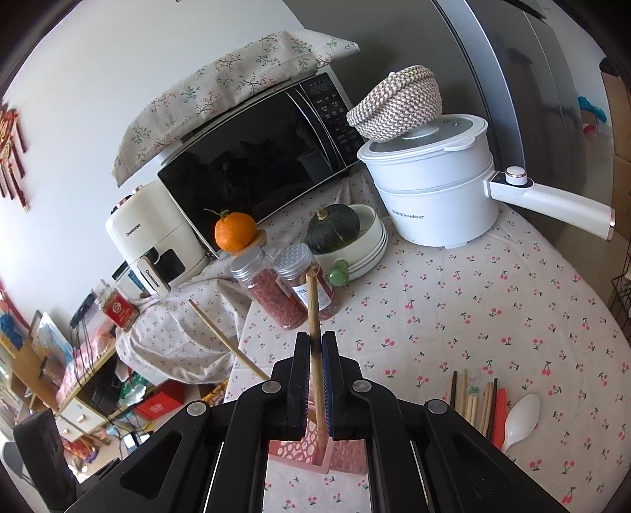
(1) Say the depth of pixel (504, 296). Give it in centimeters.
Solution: Approximately 25 cm
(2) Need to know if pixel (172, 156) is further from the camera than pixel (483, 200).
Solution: Yep
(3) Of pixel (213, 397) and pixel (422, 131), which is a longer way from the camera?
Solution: Pixel (213, 397)
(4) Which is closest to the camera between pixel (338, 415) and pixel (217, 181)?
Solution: Pixel (338, 415)
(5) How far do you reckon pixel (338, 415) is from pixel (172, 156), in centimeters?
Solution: Approximately 54 cm
